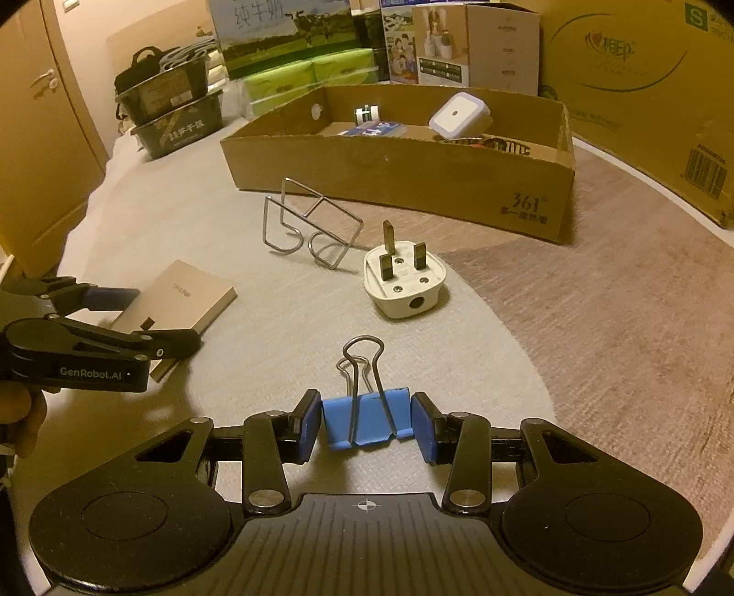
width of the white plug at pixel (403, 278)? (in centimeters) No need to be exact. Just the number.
5
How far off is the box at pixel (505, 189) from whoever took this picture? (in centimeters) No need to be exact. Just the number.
22
